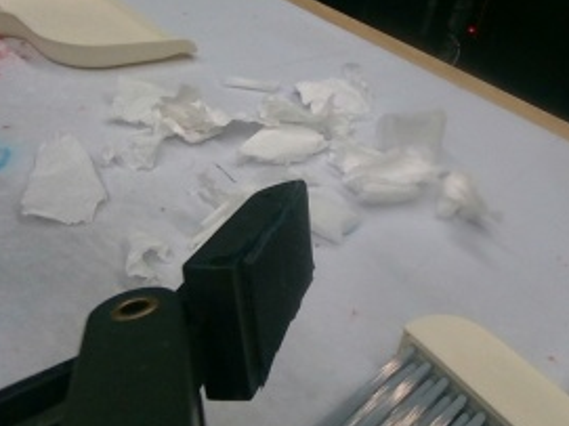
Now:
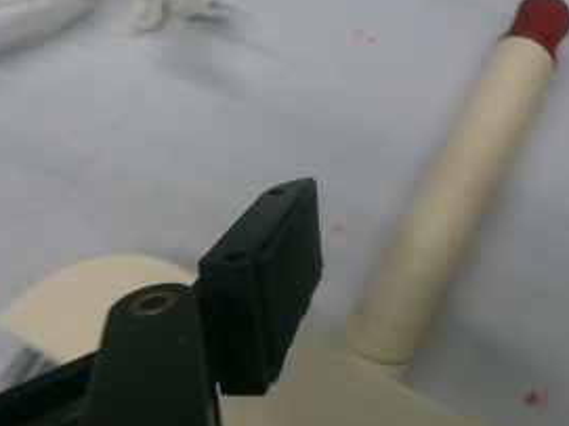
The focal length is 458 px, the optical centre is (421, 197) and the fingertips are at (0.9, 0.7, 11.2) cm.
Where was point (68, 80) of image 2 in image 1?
[403, 229]
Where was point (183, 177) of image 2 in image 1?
[462, 298]
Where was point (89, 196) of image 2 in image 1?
[412, 289]
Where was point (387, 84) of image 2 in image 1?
out of view
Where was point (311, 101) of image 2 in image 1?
[533, 285]
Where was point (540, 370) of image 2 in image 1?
out of view
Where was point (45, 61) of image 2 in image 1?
[393, 216]
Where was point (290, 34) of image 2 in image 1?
[520, 247]
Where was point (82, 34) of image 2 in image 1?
[408, 209]
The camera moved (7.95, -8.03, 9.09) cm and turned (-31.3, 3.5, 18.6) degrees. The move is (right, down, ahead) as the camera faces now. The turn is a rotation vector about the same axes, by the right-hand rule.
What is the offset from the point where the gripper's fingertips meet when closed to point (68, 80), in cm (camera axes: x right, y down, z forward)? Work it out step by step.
Match in image 1: (403, 229)
Lens distortion: small
Without the rotation = (403, 229) rotated by (31.3, -3.5, -18.6) degrees = (339, -25)
Parallax in x = 339 - 68 = 271 px
Pixels from centre = 339 - 421 = -82 px
Depth = (focal length * move right - pixels from centre * move ahead) / parallax = (458 * 7.95 - (-82) * 9.09) / 271 = (3641.1 - (-745.38)) / 271 = 4386.48 / 271 = 16.2 cm
Right of the camera = (x - centre x) * depth / focal length = (68 - 421) * 16.2 / 458 = -12.5 cm
Down from the camera = (y - centre y) * depth / focal length = (80 - 197) * 16.2 / 458 = -4.1 cm
Offset = (right, down, depth) - fingertips = (-12.5, -4.1, 16.2) - (0.9, 0.7, 11.2) = (-13.4, -4.8, 5.0) cm
If I closed now, would that point be between the fingertips? no
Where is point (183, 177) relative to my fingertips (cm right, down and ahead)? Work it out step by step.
Match in image 1: (462, 298)
Lens distortion: small
Without the rotation = (462, 298) rotated by (31.3, -3.5, -18.6) degrees = (424, 30)
Parallax in x = 424 - 183 = 241 px
Pixels from centre = 424 - 421 = 3 px
Depth = (focal length * move right - pixels from centre * move ahead) / parallax = (458 * 7.95 - 3 * 9.09) / 241 = (3641.1 - 27.27) / 241 = 3613.83 / 241 = 15.0 cm
Right of the camera = (x - centre x) * depth / focal length = (183 - 421) * 15.0 / 458 = -7.8 cm
Down from the camera = (y - centre y) * depth / focal length = (177 - 197) * 15.0 / 458 = -0.7 cm
Offset = (right, down, depth) - fingertips = (-7.8, -0.7, 15.0) - (0.9, 0.7, 11.2) = (-8.7, -1.4, 3.8) cm
If I closed now, would that point be between the fingertips? no
